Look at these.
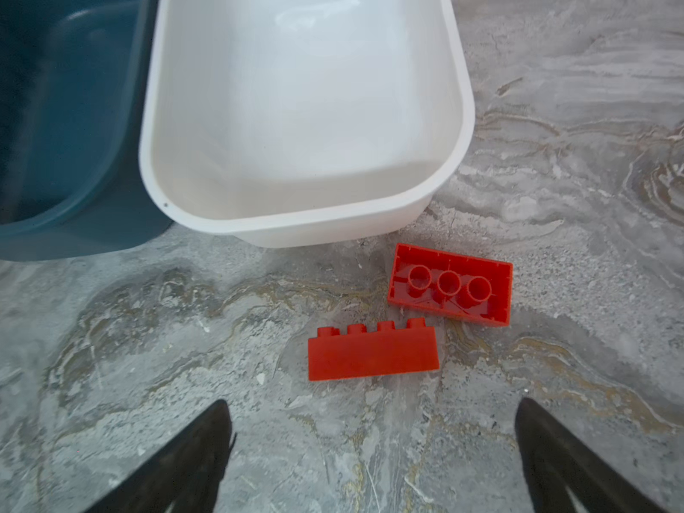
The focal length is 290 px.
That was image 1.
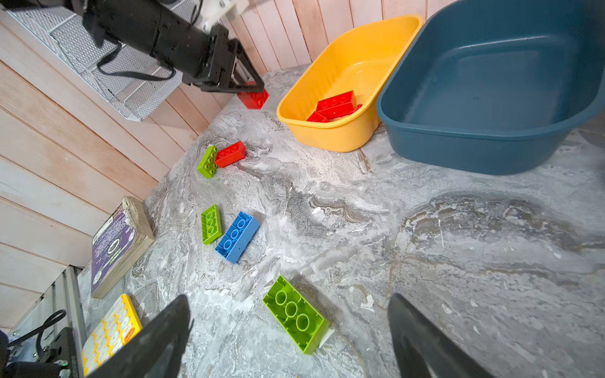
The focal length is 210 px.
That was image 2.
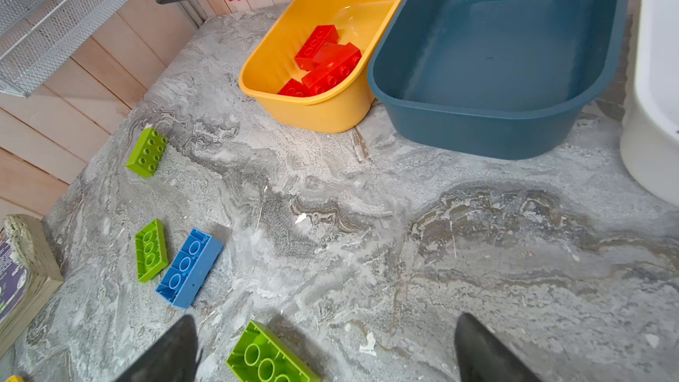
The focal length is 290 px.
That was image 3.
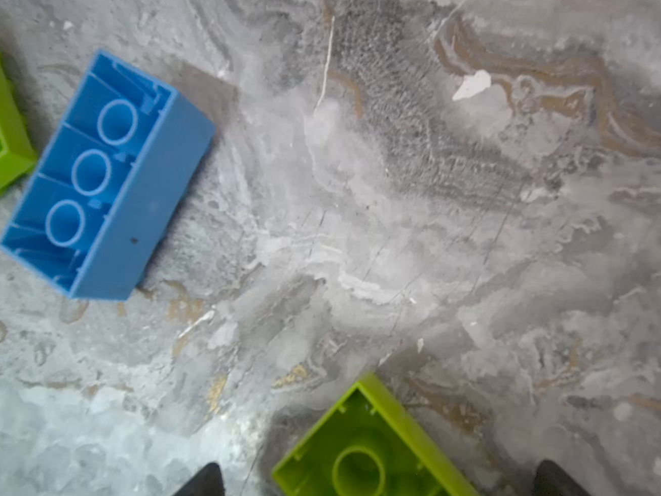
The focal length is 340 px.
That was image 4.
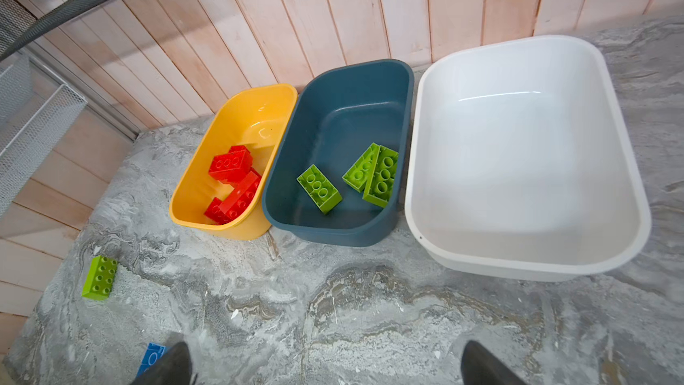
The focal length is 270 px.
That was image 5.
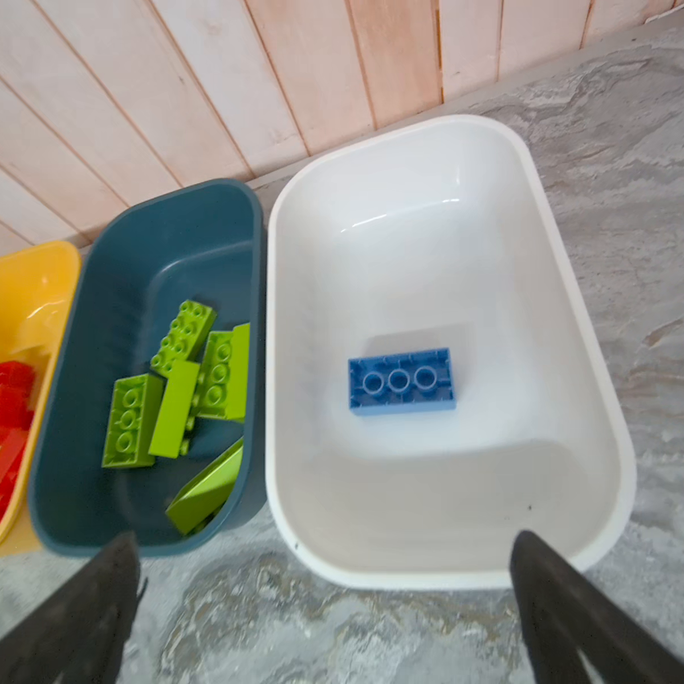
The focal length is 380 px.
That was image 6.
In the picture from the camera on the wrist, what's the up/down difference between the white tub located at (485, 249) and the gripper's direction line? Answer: 1.8 cm up
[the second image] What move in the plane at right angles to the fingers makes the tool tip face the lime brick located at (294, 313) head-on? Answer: 0.3 cm to the right, 11.7 cm down
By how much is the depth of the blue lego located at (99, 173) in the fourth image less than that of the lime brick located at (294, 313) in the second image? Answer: 10.9 cm
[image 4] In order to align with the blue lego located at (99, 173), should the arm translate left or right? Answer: left
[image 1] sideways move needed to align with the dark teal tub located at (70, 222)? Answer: 16.0 cm to the left
